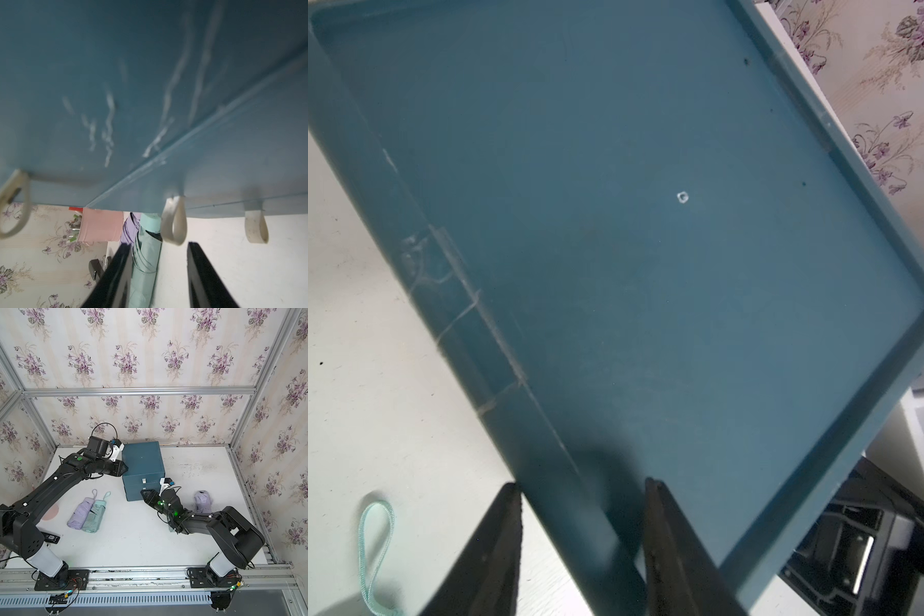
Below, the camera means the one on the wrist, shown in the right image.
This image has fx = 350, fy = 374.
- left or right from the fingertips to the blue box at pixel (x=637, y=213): Right
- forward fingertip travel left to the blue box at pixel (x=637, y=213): 0.06 m
